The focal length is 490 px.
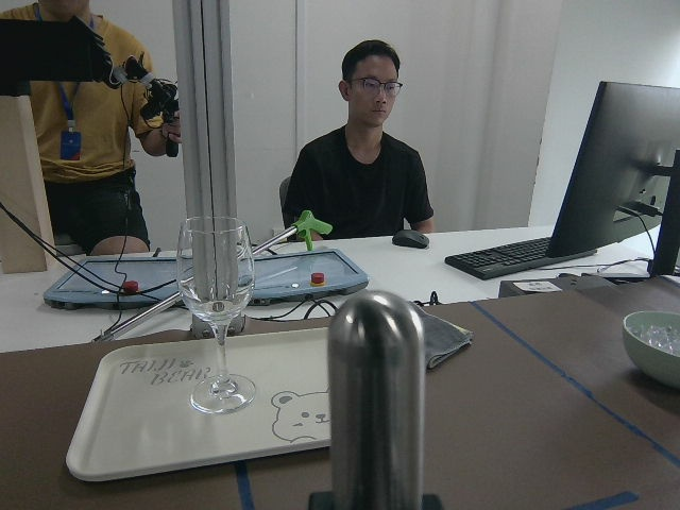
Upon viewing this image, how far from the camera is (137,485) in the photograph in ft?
1.385

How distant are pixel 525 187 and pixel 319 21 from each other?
1.284 metres

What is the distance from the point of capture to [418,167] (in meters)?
1.738

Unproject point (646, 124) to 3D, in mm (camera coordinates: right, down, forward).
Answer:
(578, -251, 930)

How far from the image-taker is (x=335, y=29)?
96.99 inches

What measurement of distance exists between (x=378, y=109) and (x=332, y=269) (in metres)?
0.682

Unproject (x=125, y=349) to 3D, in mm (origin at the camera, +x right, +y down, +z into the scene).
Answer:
(-266, 113, 612)

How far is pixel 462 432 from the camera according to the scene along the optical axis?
19.67 inches

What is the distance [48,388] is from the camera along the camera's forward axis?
0.550 m

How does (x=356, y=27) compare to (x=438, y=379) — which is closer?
(x=438, y=379)

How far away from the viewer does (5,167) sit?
1.099 metres

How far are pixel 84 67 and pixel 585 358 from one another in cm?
110.9

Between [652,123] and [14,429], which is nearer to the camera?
[14,429]

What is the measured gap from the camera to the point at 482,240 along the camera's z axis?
150.2cm

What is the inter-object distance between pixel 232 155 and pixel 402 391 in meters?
0.528

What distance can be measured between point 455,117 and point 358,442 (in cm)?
273.2

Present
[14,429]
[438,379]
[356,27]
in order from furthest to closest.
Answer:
[356,27] → [438,379] → [14,429]

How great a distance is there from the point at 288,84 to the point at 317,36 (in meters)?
0.270

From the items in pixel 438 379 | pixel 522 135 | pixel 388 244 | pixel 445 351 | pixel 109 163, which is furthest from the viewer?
pixel 522 135

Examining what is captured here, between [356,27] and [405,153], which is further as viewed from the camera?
[356,27]

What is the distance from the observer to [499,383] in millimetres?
587

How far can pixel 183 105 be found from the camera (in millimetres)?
566

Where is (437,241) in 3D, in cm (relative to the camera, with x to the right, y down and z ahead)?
(29.0, -4.8, 148.1)
